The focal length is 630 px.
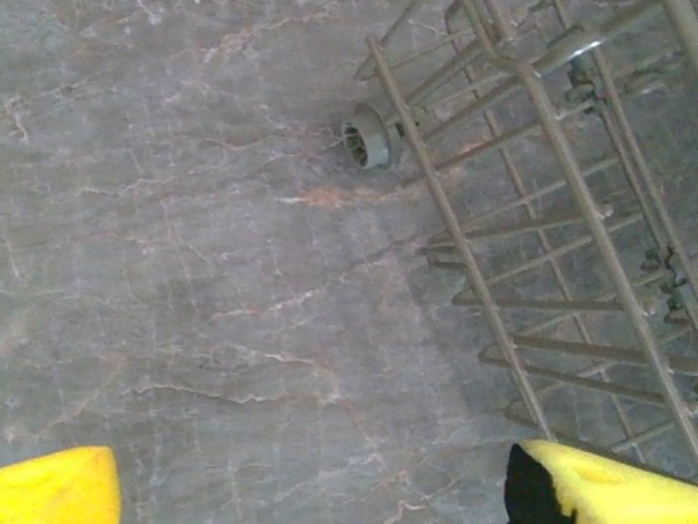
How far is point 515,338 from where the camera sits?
0.848ft

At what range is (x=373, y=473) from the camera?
1.053 feet

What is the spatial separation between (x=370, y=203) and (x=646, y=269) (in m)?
0.159

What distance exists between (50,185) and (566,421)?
29.4 centimetres

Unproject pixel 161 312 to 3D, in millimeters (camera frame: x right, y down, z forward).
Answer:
(-91, 25, 299)

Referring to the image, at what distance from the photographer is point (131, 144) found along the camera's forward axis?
300 millimetres

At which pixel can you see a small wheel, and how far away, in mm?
(365,142), 293 mm

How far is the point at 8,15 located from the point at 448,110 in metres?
0.230

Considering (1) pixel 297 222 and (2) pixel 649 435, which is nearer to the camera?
(1) pixel 297 222

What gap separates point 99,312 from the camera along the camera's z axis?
292 mm

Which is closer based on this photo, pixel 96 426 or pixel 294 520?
pixel 96 426

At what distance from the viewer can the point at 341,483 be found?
31.6 cm

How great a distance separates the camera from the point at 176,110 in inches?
12.07

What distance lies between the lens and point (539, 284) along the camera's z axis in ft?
1.152

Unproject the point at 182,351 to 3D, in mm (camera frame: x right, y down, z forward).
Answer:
(-81, 43, 301)

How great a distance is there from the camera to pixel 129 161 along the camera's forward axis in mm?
299

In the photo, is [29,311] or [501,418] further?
[501,418]

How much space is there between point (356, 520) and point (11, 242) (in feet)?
0.707
